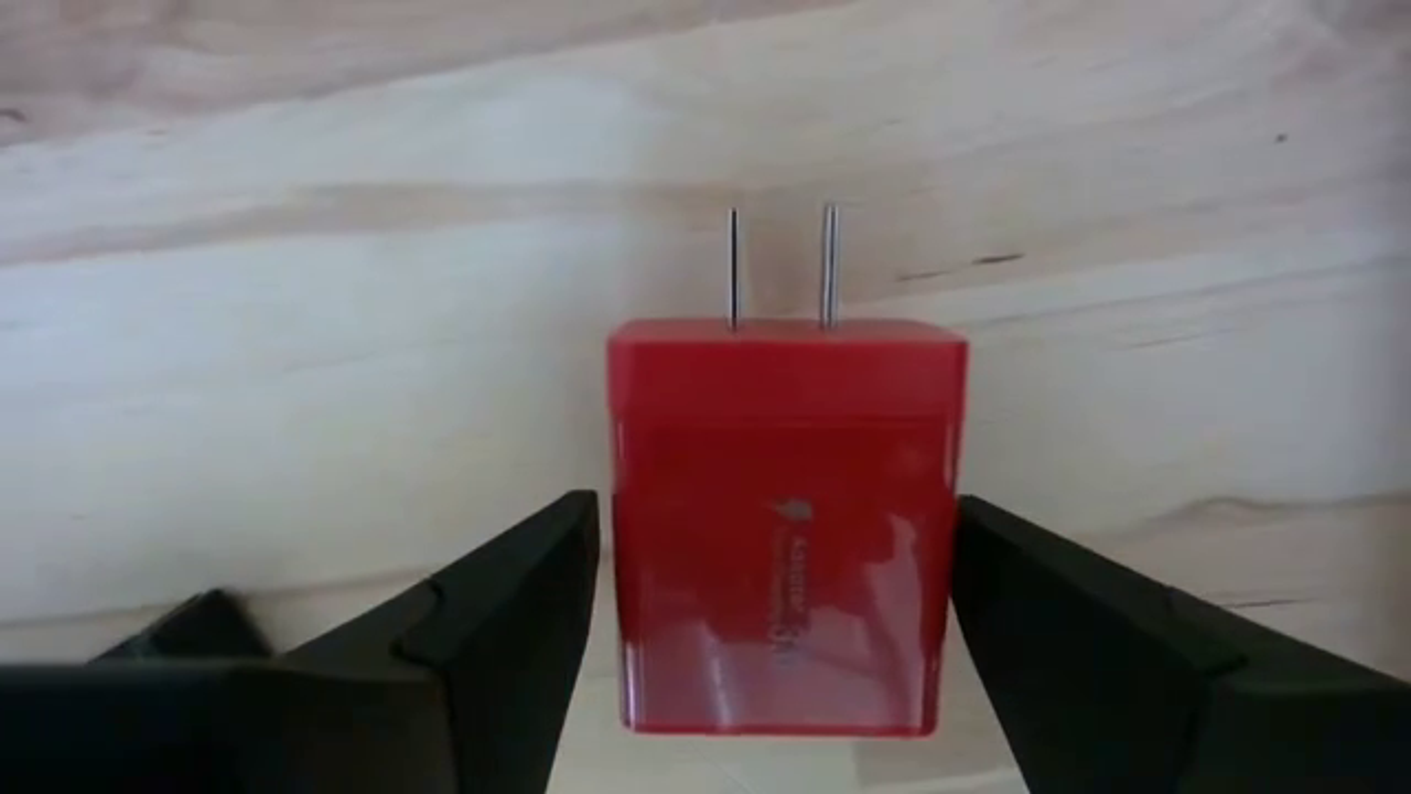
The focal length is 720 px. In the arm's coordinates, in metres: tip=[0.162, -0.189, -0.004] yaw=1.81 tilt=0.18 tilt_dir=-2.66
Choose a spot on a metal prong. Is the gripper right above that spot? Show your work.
Metal prong: pixel (830, 208)
Spot straight below the gripper: (775, 520)
Error right in the image ~ 0.008 m
Error up in the image ~ 0.047 m
Image right, in the arm's axes = (cos(yaw), sin(yaw)) = (cos(1.81), sin(1.81)) = (-0.237, 0.972)
Image up, in the arm's axes = (-sin(yaw), cos(yaw)) = (-0.972, -0.237)
Move = error right * image right + error up * image up = 0.008 * (-0.237, 0.972) + 0.047 * (-0.972, -0.237) = (-0.048, -0.003) m
New position = tip + move = (0.162, -0.189) + (-0.048, -0.003) = (0.114, -0.192) m
Distance to move = sqrt((-0.048)**2 + (-0.003)**2) = 0.048 m
Lined up (within 0.02 m)? 0.048 >= 0.02, so no
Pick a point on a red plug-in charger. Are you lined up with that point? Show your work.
Red plug-in charger: pixel (785, 417)
Spot straight below the gripper: (775, 520)
Error right in the image ~ 0.000 m
Error up in the image ~ 0.020 m
Image right, in the arm's axes = (cos(yaw), sin(yaw)) = (cos(1.81), sin(1.81)) = (-0.237, 0.972)
Image up, in the arm's axes = (-sin(yaw), cos(yaw)) = (-0.972, -0.237)
Move = error right * image right + error up * image up = 0.000 * (-0.237, 0.972) + 0.020 * (-0.972, -0.237) = (-0.019, -0.005) m
New position = tip + move = (0.162, -0.189) + (-0.019, -0.005) = (0.143, -0.194) m
Distance to move = sqrt((-0.019)**2 + (-0.005)**2) = 0.01965 m
Lined up (within 0.02 m)? 0.01965 < 0.02, so yes
